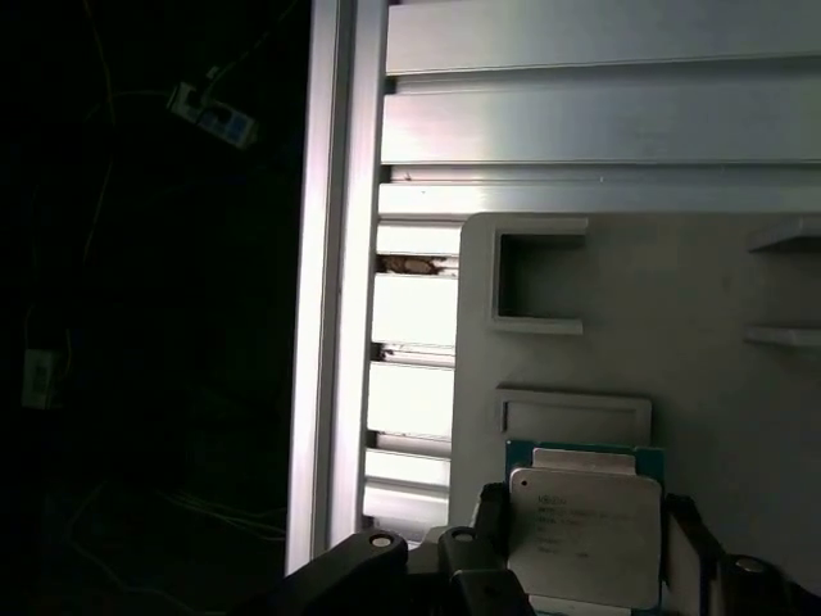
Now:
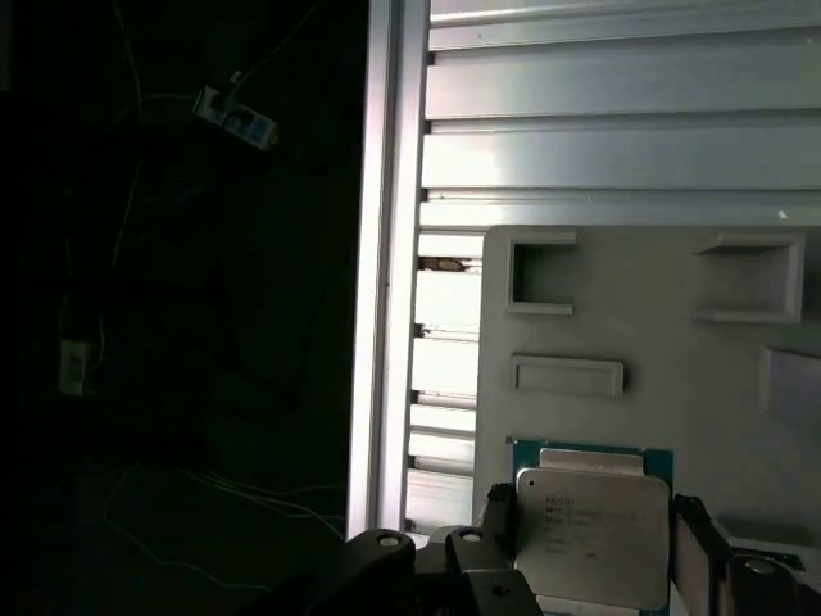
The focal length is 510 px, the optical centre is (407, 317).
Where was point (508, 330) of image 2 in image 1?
[493, 354]
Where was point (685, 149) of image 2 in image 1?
[732, 110]
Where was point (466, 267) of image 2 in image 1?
[439, 269]
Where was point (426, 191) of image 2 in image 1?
[388, 170]
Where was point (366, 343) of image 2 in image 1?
[309, 367]
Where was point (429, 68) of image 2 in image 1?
[391, 8]
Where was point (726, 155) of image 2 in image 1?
[789, 118]
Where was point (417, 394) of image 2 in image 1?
[376, 435]
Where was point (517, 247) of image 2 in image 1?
[505, 240]
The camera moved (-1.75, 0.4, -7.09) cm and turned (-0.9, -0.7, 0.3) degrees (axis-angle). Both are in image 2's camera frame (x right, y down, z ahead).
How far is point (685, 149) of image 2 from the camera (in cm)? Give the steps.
Same point in image 1: (732, 110)
Lens distortion: small
Corrected for the turn = (732, 110) rotated by (0.9, 0.7, -0.3) degrees = (742, 97)
Disparity in x = 742 - 685 = 57 px
Pixels from centre = 742 - 407 = 335 px
Depth = (focal length × move right - pixels from centre × move ahead) / disparity = (510 × (-1.75) - 335 × (-7.09)) / 57 = (-892.5 - (-2375.15)) / 57 = 1482.65 / 57 = 26.0 cm
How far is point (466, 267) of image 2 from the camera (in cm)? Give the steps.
Same point in image 1: (439, 269)
Lens distortion: small
Corrected for the turn = (439, 269) rotated by (0.9, 0.7, -0.3) degrees = (445, 261)
Disparity in x = 445 - 466 = -21 px
Pixels from centre = 445 - 407 = 38 px
Depth = (focal length × move right - pixels from centre × move ahead) / disparity = (510 × (-1.75) - 38 × (-7.09)) / (-21) = (-892.5 - (-269.42)) / (-21) = -623.08 / (-21) = 29.7 cm
